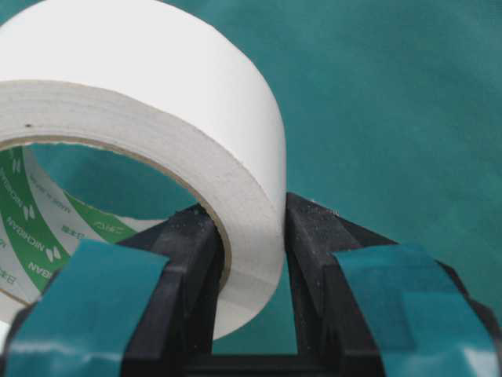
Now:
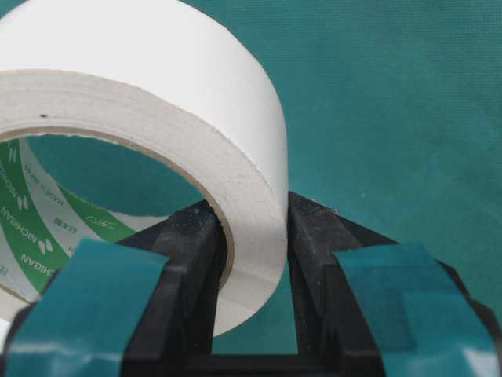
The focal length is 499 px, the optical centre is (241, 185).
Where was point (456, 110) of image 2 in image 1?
[457, 169]
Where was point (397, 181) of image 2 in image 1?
[407, 232]
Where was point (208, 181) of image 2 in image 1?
moved
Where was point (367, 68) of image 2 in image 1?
[377, 134]
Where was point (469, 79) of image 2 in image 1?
[468, 142]
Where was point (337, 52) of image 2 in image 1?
[351, 120]
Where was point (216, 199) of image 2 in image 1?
moved
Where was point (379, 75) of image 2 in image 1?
[388, 140]
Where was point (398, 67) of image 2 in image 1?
[405, 133]
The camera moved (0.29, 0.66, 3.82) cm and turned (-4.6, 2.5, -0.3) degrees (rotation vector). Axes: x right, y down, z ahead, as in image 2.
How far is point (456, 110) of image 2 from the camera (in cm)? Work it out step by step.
In image 1: (457, 169)
Lens distortion: small
With the camera's turn undone = (457, 169) rotated by (4.6, -2.5, 0.3) degrees = (433, 130)
Parallax in x = 433 - 456 = -23 px
Pixels from centre = 433 - 241 = 192 px
Depth = (focal length × move right - pixels from centre × move ahead) / parallax = (499 × 0.29 - 192 × 3.82) / (-23) = (144.71 - 733.44) / (-23) = -588.73 / (-23) = 25.6 cm
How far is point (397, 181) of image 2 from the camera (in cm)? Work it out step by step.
In image 1: (407, 232)
Lens distortion: small
With the camera's turn undone = (407, 232) rotated by (4.6, -2.5, 0.3) degrees = (382, 192)
Parallax in x = 382 - 397 = -15 px
Pixels from centre = 382 - 241 = 141 px
Depth = (focal length × move right - pixels from centre × move ahead) / parallax = (499 × 0.29 - 141 × 3.82) / (-15) = (144.71 - 538.62) / (-15) = -393.91 / (-15) = 26.3 cm
